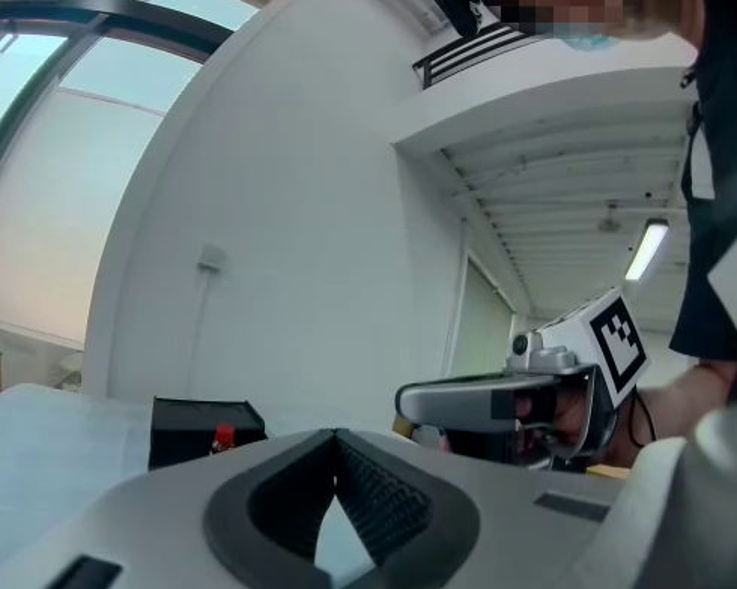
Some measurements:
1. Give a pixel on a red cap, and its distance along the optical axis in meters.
(223,436), 0.30 meters
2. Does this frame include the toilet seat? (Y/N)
N
